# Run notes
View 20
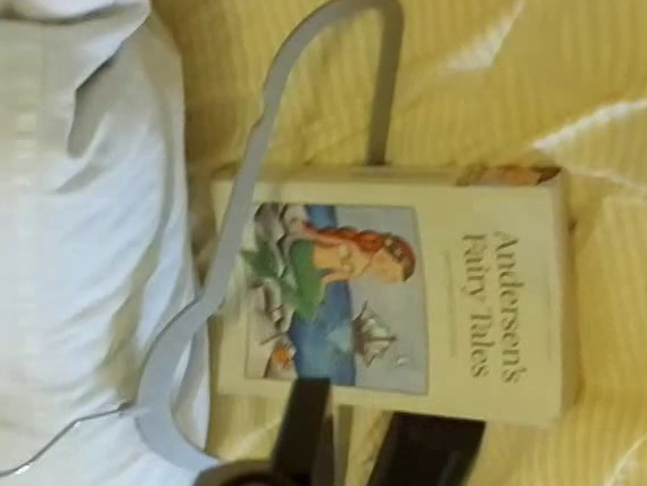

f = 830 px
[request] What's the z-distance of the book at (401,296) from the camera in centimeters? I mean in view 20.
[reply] In camera coordinates, the book at (401,296) has a depth of 43.9 cm.
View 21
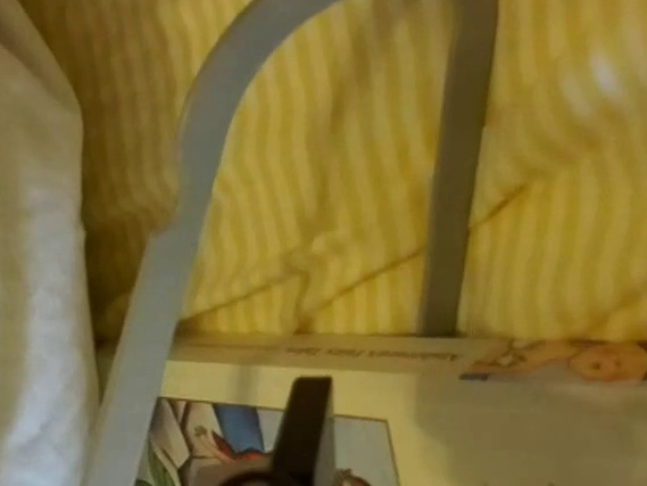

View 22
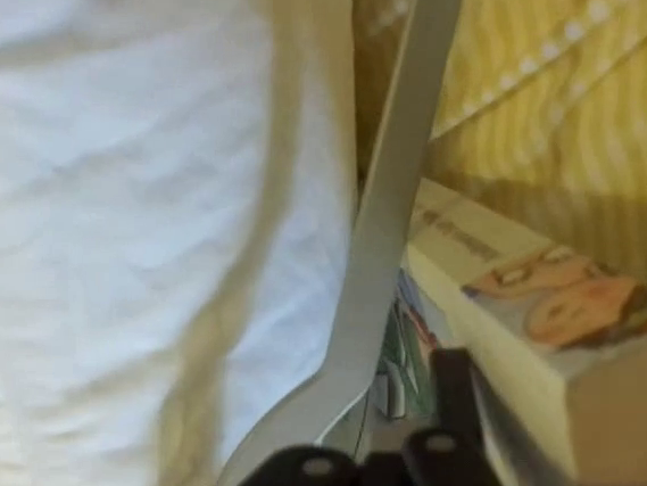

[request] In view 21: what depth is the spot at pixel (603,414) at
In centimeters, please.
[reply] Measured from the camera, the spot at pixel (603,414) is 15.5 cm away.
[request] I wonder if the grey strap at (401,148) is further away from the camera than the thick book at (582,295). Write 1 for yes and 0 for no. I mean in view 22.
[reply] 1
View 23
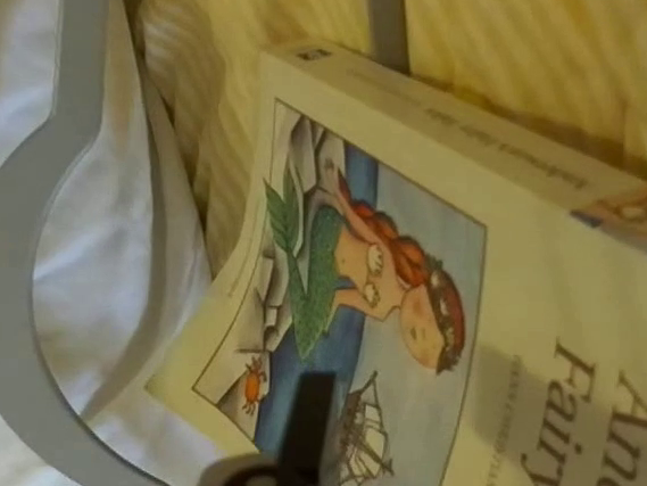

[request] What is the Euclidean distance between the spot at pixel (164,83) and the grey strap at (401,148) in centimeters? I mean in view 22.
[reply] Going straight from the spot at pixel (164,83) to the grey strap at (401,148) covers 5.3 cm.
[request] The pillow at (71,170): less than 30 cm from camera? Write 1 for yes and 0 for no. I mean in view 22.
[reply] 1
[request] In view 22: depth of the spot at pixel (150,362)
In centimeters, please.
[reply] The camera is separated from the spot at pixel (150,362) by 20.4 cm.
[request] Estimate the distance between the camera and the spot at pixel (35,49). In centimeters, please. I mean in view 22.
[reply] Seen from the camera, the spot at pixel (35,49) lies at a depth of 16.5 cm.
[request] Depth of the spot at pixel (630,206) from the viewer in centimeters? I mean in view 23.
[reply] The distance from the camera to the spot at pixel (630,206) is 15.2 cm.
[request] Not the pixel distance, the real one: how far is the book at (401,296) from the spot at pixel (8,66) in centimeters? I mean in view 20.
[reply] From the book at (401,296) to the spot at pixel (8,66) it is 21.3 cm.
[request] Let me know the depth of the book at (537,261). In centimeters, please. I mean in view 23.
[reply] The distance from the camera to the book at (537,261) is 15.7 cm.
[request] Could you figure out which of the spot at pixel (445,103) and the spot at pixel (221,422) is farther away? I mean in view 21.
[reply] Comparing the spot at pixel (221,422) and the spot at pixel (445,103), the more distant object is the spot at pixel (221,422).
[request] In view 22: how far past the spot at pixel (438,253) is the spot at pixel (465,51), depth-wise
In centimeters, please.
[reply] The camera's distance to the spot at pixel (465,51) is greater than its distance to the spot at pixel (438,253) by 3.8 cm.
